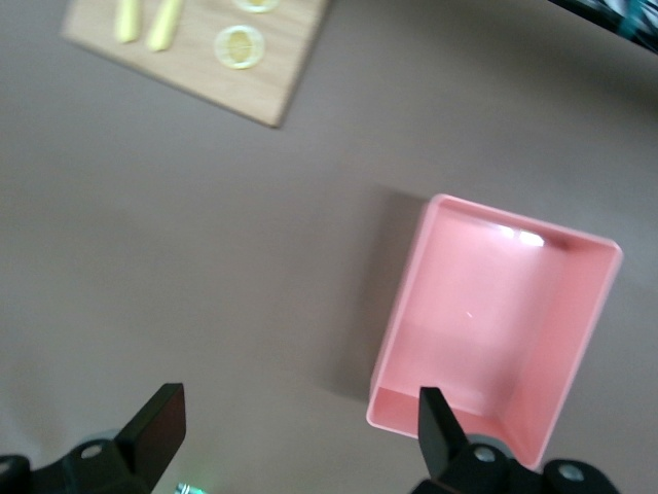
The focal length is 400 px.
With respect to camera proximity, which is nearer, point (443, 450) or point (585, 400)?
point (443, 450)

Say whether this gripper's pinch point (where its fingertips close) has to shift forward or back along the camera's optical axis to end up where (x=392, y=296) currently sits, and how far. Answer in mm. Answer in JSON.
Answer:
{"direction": "forward", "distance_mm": 443}

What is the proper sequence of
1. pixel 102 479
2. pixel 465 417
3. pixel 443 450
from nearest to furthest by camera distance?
1. pixel 102 479
2. pixel 443 450
3. pixel 465 417

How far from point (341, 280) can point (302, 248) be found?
0.08m

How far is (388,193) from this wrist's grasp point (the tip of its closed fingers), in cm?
45.7

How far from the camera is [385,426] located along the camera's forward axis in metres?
0.53

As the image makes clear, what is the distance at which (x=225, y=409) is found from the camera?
2.114 feet

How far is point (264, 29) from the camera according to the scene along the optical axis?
55.8 centimetres

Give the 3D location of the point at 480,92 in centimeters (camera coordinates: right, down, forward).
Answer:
(21.2, -22.3, 56.3)

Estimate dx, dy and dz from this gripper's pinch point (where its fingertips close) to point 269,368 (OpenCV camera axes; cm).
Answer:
(-8.7, 13.1, 46.8)

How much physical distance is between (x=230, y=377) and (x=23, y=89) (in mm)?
542

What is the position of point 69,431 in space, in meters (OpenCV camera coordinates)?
(-0.443, 0.309, 0.665)

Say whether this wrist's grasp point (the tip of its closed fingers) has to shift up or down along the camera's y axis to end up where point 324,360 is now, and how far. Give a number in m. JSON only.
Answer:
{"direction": "down", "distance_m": 0.116}

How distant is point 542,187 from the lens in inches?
22.65

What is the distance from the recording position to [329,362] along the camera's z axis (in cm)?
62.5

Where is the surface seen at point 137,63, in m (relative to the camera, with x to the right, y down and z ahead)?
(-0.283, -0.270, 0.575)

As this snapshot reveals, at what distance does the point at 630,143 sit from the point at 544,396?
37.8 cm

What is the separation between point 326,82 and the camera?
1.878 feet

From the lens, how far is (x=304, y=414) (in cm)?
63.8

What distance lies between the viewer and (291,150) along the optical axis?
1.927ft

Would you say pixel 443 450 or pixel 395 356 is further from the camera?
pixel 395 356

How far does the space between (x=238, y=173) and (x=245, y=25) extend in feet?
0.68

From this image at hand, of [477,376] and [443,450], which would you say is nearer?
[443,450]

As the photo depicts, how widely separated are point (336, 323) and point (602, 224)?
0.42 m

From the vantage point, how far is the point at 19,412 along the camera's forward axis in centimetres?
66.5

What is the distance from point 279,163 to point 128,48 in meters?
0.27

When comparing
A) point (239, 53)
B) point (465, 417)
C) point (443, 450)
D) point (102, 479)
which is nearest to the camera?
point (102, 479)
